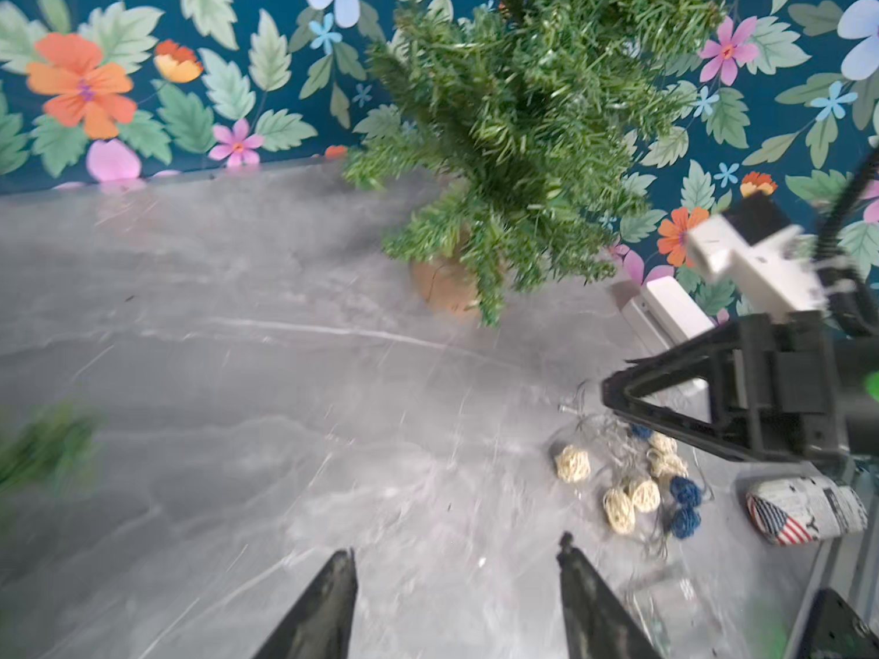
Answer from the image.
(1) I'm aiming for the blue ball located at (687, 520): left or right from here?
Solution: right
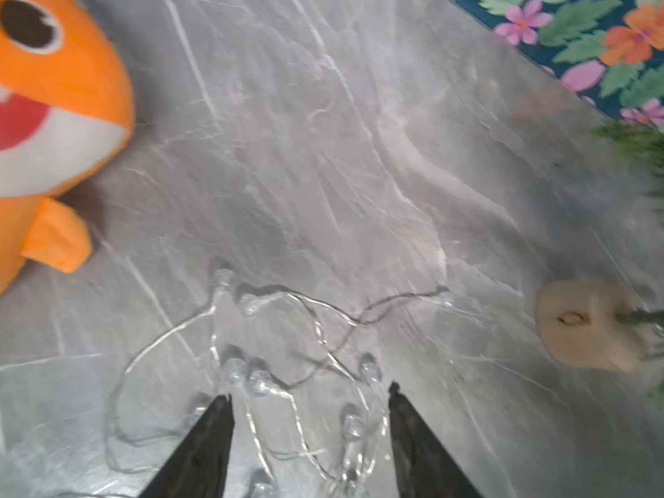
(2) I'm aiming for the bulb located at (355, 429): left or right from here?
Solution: right
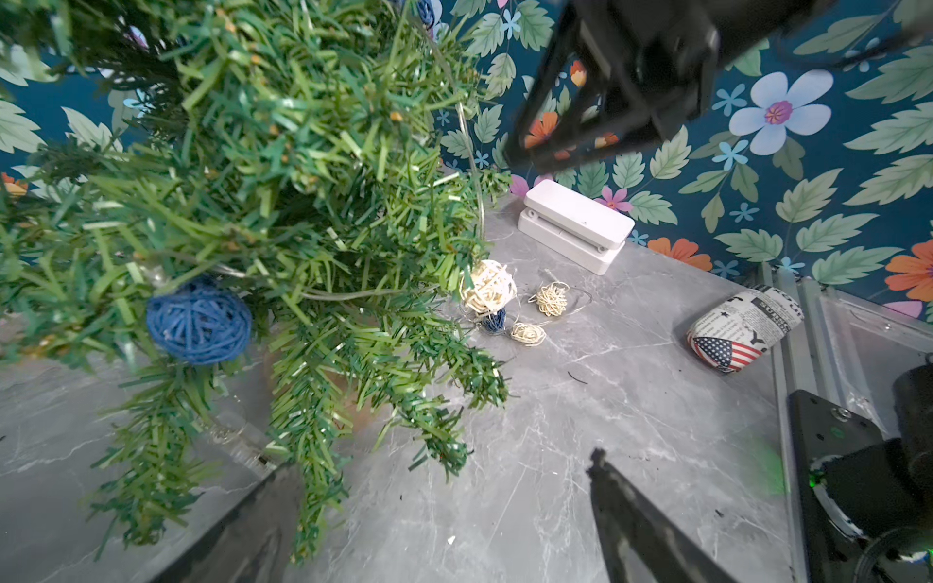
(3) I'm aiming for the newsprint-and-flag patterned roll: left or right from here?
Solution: right
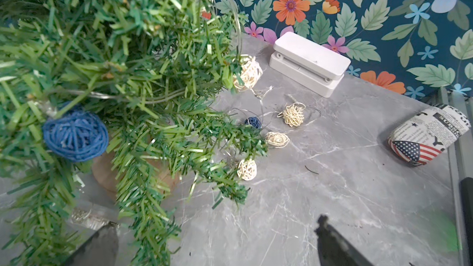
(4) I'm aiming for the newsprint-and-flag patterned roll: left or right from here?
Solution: right
